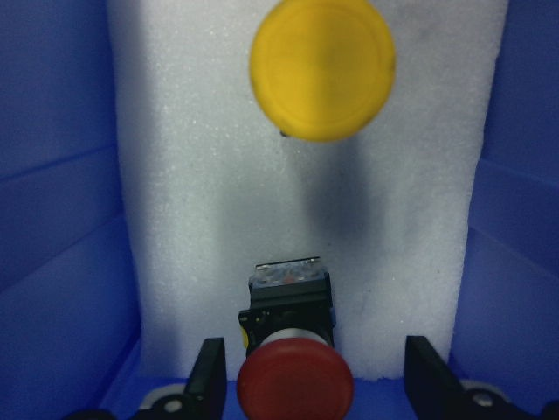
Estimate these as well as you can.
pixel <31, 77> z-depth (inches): 5.5
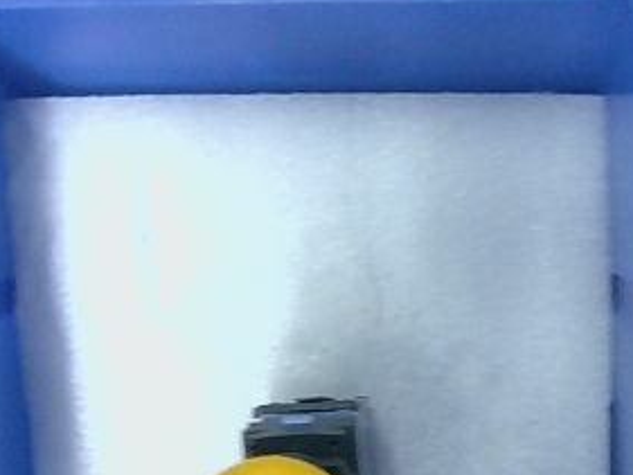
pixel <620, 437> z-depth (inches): 10.8
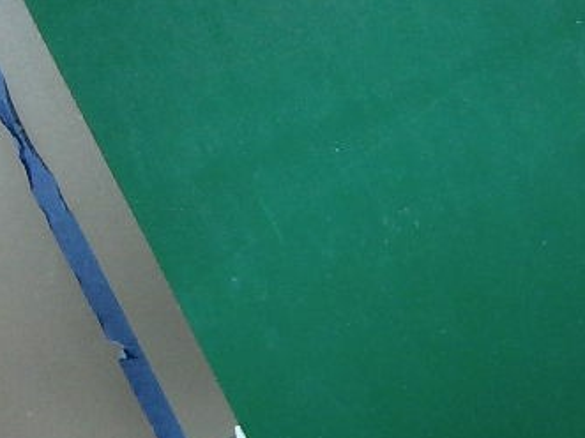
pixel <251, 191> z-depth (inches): 8.6
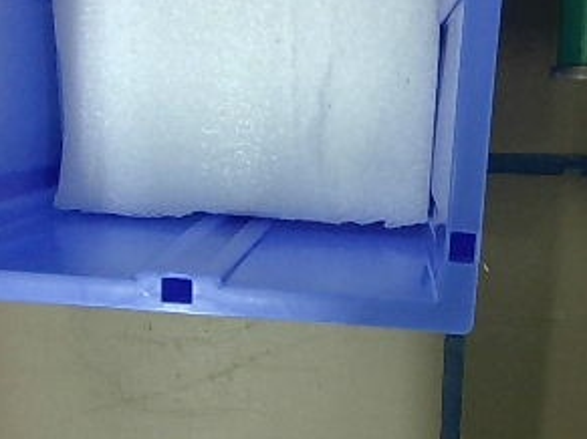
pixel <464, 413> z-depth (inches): 18.7
